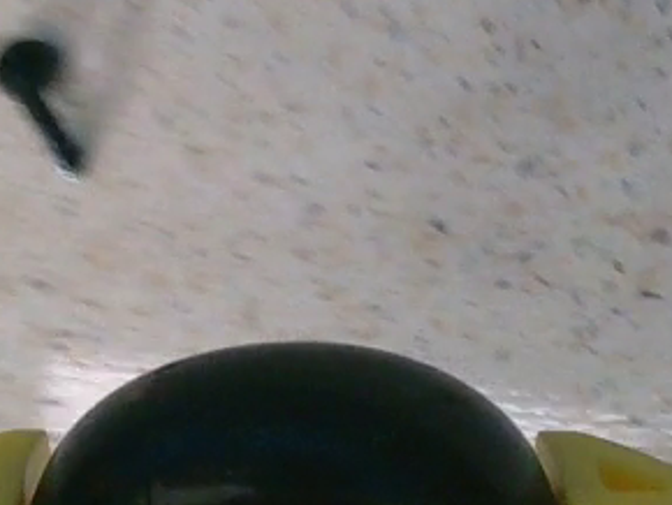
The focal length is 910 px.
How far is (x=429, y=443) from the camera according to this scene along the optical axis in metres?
0.074

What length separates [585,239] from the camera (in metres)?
0.177

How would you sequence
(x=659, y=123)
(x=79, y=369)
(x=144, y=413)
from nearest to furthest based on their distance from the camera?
(x=144, y=413) → (x=659, y=123) → (x=79, y=369)

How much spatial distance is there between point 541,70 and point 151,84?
0.265 ft

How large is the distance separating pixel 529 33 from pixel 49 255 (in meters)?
0.117

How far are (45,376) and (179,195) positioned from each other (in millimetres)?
58

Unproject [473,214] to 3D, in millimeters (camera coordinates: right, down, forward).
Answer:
(27, -8, 181)

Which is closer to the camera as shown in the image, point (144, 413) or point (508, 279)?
point (144, 413)

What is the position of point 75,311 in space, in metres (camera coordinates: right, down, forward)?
(-0.060, 0.013, 0.209)

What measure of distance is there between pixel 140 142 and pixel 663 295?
111mm

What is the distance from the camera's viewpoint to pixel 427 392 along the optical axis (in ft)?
0.253

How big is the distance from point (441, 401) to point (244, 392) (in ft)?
0.054

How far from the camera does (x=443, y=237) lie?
183 millimetres

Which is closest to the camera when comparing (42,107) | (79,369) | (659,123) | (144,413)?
(144,413)

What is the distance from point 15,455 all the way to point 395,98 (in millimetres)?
113

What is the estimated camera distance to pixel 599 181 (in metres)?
0.174

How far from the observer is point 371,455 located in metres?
0.072

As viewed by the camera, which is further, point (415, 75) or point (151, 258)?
point (151, 258)

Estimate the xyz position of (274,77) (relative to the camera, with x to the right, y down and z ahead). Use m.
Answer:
(-0.013, -0.036, 0.184)

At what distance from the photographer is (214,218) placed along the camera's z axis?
195 millimetres

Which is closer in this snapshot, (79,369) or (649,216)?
(649,216)

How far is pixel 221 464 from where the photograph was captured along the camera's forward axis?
71mm

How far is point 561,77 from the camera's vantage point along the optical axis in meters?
0.170
